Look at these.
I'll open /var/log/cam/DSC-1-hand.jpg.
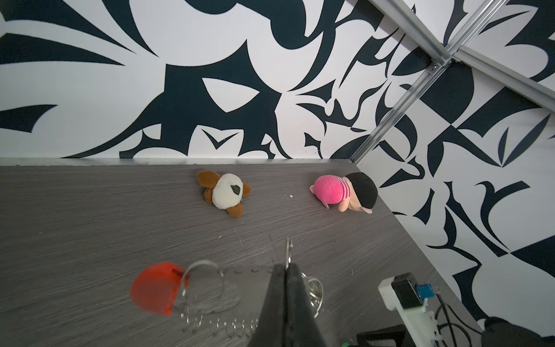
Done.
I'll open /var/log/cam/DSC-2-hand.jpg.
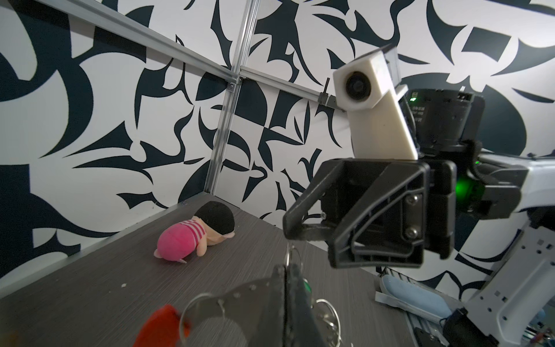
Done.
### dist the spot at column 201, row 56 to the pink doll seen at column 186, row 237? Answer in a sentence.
The Euclidean distance from the spot at column 201, row 56 to the pink doll seen at column 186, row 237 measures 42.2 centimetres.

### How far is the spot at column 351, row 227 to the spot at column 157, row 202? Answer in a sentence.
The segment joining the spot at column 351, row 227 and the spot at column 157, row 202 has a length of 63.8 centimetres.

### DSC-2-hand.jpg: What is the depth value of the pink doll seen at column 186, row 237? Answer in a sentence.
The estimated depth of the pink doll seen at column 186, row 237 from the camera is 42.9 centimetres.

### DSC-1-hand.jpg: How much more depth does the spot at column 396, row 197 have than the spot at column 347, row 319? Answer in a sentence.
The front-to-back separation from the spot at column 347, row 319 back to the spot at column 396, row 197 is 38.0 centimetres.

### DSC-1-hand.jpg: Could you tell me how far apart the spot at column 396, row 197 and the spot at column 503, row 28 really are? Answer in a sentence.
The spot at column 396, row 197 and the spot at column 503, row 28 are 53.3 centimetres apart.

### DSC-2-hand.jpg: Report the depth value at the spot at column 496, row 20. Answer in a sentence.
The distance from the camera to the spot at column 496, row 20 is 52.4 centimetres.

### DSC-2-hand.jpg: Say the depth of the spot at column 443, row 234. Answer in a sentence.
As far as I can tell, the spot at column 443, row 234 is 13.6 centimetres from the camera.

